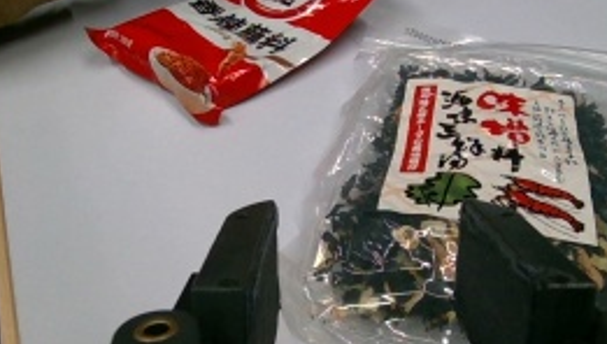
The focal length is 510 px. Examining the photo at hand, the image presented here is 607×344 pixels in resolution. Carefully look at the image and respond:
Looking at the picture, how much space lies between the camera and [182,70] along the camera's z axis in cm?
35.2

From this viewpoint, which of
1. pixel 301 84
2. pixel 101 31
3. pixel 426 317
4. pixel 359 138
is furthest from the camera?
pixel 101 31

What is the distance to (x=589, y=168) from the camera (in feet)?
0.831

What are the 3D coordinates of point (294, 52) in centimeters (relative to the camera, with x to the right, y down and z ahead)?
(-0.6, -8.7, 37.5)

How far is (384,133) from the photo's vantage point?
297mm

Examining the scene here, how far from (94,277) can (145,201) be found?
5.4 centimetres

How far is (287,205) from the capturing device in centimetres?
28.2

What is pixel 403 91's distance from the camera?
0.318 meters

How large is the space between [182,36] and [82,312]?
21.6 cm

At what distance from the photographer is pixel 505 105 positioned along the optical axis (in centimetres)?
29.5

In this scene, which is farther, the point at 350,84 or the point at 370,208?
the point at 350,84

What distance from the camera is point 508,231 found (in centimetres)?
8.5

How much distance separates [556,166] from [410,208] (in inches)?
3.23

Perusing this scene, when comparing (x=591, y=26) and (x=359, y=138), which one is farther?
(x=591, y=26)

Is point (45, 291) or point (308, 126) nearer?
point (45, 291)

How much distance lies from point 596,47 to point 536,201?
19.2cm

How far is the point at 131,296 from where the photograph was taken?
252 millimetres

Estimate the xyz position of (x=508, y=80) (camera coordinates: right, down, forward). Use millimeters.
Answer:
(130, -58, 319)

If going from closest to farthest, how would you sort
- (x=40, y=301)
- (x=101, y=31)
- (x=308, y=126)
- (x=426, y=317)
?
(x=426, y=317) → (x=40, y=301) → (x=308, y=126) → (x=101, y=31)

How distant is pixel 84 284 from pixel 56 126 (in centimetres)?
14.2

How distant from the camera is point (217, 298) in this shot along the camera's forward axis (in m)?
0.073

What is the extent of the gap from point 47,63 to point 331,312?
0.325m

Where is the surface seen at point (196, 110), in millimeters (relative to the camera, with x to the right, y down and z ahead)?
(-70, -40, 340)
